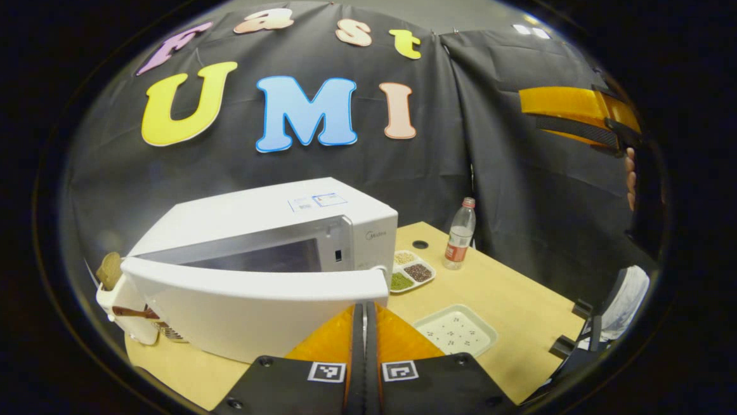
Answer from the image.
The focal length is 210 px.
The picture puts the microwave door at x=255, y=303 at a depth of 120 millimetres.
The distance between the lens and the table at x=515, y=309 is 360 millimetres.
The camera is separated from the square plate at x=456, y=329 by 339 millimetres.
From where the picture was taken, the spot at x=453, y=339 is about 312 millimetres away.
